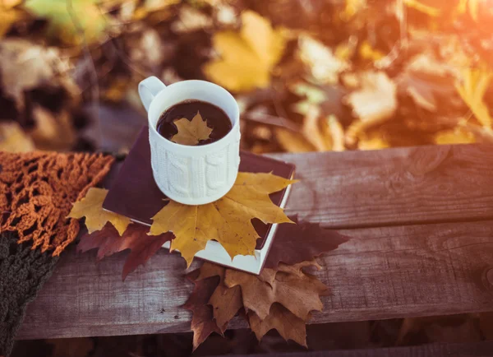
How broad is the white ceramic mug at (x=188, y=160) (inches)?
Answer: Roughly 3.4 in.
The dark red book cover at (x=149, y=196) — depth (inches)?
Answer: 27.0 in, roughly.
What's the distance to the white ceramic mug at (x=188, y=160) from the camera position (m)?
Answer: It's about 0.615 m away.
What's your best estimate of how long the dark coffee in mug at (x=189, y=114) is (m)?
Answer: Roughly 0.066 m.
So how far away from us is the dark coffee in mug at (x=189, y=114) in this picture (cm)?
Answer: 65.1 cm or so.
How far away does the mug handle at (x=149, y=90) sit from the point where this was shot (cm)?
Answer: Looks like 65.1 cm.
